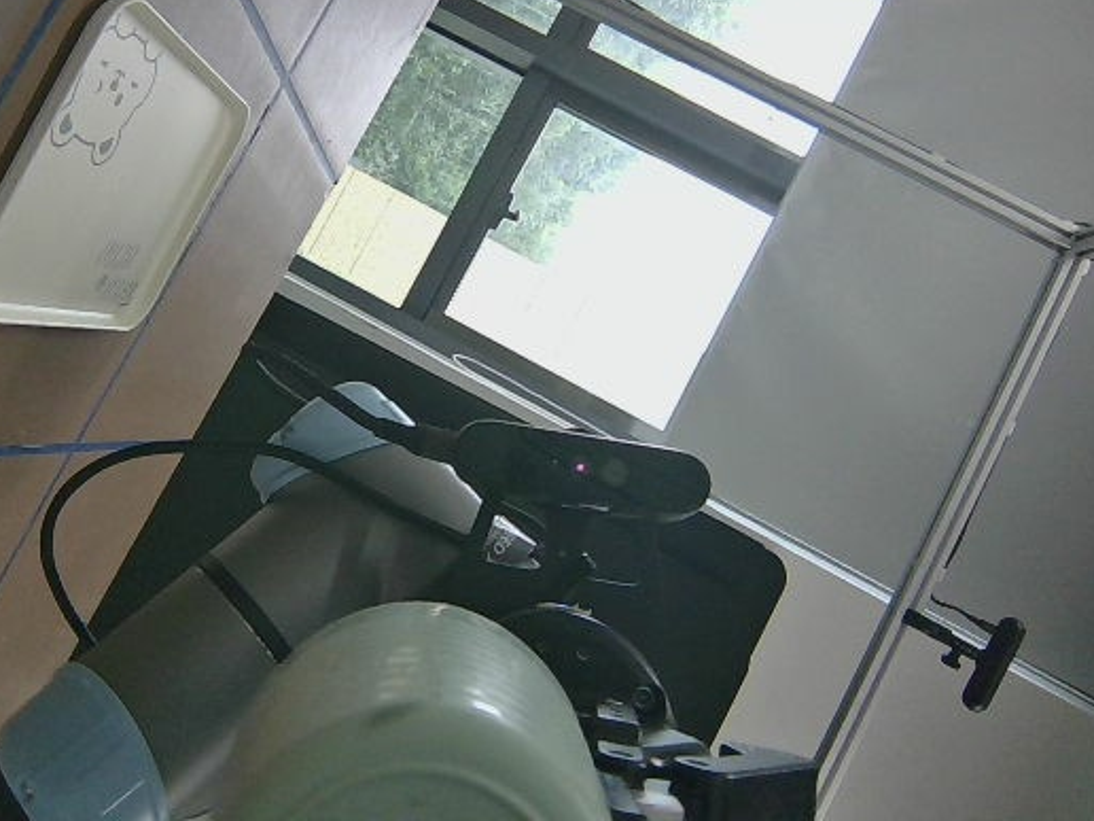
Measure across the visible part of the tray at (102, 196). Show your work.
True span: about 22.6 cm
Edges: (36, 324), (186, 43)
Span in the image = sqrt((186 - 36)^2 + (324 - 43)^2) = 319 px
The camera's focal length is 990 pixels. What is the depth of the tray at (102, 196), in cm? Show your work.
Depth = focal length * true span / span in the image = 990 * 22.6 / 319 = 70.1 cm
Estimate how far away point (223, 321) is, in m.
1.150
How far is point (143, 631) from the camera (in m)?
0.414
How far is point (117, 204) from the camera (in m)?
0.735
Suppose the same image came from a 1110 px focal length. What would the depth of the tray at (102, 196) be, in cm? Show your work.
Depth = focal length * true span / span in the image = 1110 * 22.6 / 319 = 78.6 cm
